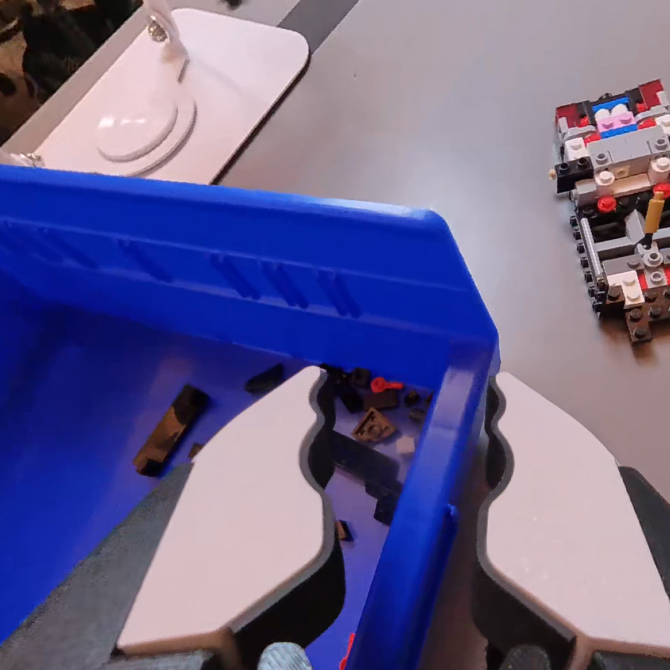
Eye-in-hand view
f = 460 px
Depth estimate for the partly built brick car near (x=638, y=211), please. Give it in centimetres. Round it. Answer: 20 centimetres
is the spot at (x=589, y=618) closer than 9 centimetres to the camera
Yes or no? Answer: Yes
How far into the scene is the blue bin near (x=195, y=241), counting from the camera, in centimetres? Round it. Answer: 19 centimetres
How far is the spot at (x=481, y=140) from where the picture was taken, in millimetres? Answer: 270 millimetres
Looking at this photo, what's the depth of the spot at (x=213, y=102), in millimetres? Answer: 369 millimetres
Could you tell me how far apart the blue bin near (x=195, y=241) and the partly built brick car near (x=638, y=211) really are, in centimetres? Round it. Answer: 19 centimetres
